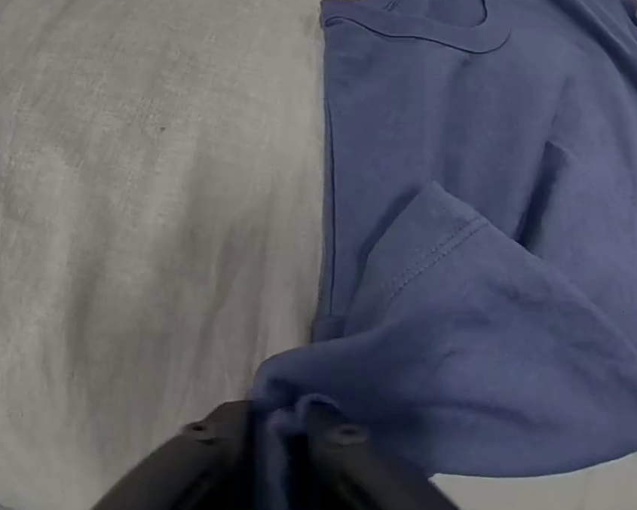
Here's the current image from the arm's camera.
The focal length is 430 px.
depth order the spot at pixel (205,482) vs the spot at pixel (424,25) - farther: the spot at pixel (424,25)
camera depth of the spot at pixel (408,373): 13.2 cm
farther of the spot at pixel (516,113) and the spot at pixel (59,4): the spot at pixel (516,113)
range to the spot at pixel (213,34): 16.8 cm
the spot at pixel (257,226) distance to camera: 13.9 cm
